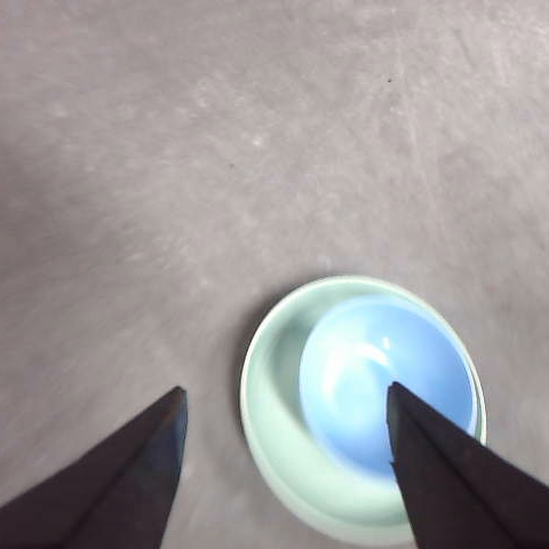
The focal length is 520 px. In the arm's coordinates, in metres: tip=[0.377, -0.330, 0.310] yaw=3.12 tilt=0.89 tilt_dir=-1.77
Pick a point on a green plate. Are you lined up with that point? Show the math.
Green plate: pixel (355, 508)
Spot straight below the gripper: (204, 512)
Gap right in the image ~ 0.112 m
Gap up in the image ~ 0.004 m
Image right, in the arm's axes = (cos(yaw), sin(yaw)) = (cos(3.12), sin(3.12)) = (-1.000, 0.022)
Image up, in the arm's axes = (-sin(yaw), cos(yaw)) = (-0.022, -1.000)
Move = gap right * image right + gap up * image up = 0.112 * (-1.000, 0.022) + 0.004 * (-0.022, -1.000) = (-0.112, -0.002) m
Goal = tip + move = (0.377, -0.330) + (-0.112, -0.002) = (0.265, -0.332) m
Length of the move = sqrt((-0.112)**2 + (-0.002)**2) = 0.112 m
Lined up (within 0.02 m)? 0.112 >= 0.02, so no
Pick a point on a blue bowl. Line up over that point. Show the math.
Blue bowl: pixel (373, 342)
Spot straight below the gripper: (204, 512)
Gap right in the image ~ 0.129 m
Gap up in the image ~ 0.129 m
Image right, in the arm's axes = (cos(yaw), sin(yaw)) = (cos(3.12), sin(3.12)) = (-1.000, 0.022)
Image up, in the arm's axes = (-sin(yaw), cos(yaw)) = (-0.022, -1.000)
Move = gap right * image right + gap up * image up = 0.129 * (-1.000, 0.022) + 0.129 * (-0.022, -1.000) = (-0.132, -0.126) m
Goal = tip + move = (0.377, -0.330) + (-0.132, -0.126) = (0.245, -0.456) m
Length of the move = sqrt((-0.132)**2 + (-0.126)**2) = 0.182 m
Lined up before moving (within 0.02 m)? 0.182 >= 0.02, so no
